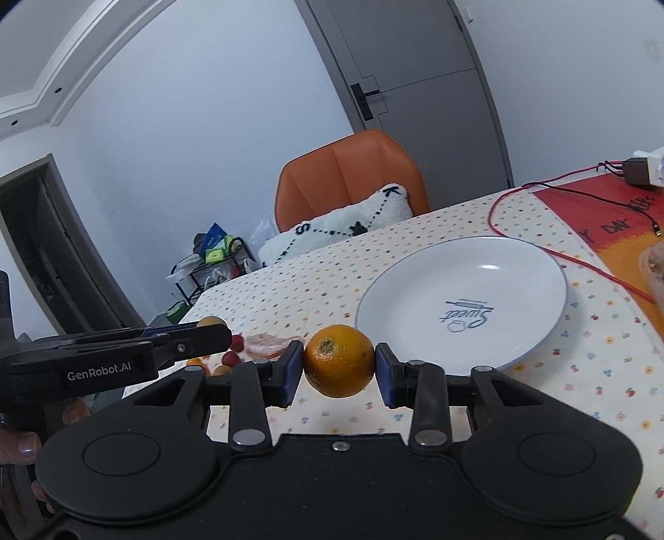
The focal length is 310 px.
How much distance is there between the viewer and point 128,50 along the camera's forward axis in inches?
56.75

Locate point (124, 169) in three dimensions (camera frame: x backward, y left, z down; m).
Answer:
(-1.952, 1.755, -0.846)

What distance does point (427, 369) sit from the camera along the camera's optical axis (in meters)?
0.095

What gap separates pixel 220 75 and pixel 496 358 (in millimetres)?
2123

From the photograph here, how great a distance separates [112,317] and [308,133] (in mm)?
2534

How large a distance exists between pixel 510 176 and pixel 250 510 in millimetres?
2118

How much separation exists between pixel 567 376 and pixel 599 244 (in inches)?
8.38

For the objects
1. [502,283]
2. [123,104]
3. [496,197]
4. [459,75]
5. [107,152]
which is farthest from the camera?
[107,152]

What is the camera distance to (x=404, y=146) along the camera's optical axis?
1728 mm

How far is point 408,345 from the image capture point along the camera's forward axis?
287mm

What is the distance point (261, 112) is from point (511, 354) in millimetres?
1952

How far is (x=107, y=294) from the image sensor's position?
7.628ft

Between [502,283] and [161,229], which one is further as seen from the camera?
[161,229]

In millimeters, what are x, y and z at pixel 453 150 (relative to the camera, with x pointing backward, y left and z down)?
(-1698, -687, -757)

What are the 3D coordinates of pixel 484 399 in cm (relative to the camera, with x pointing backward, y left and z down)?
(-7.0, -3.8, 3.3)

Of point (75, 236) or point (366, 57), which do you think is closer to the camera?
point (366, 57)

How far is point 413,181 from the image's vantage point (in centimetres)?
86.5

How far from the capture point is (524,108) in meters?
1.153

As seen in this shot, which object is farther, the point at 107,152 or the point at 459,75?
the point at 107,152

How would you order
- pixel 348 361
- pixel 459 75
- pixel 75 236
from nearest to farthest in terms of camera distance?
pixel 348 361 < pixel 459 75 < pixel 75 236

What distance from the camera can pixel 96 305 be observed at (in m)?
2.399

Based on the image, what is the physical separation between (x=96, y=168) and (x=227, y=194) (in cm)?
138.1

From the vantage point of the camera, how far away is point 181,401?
67mm
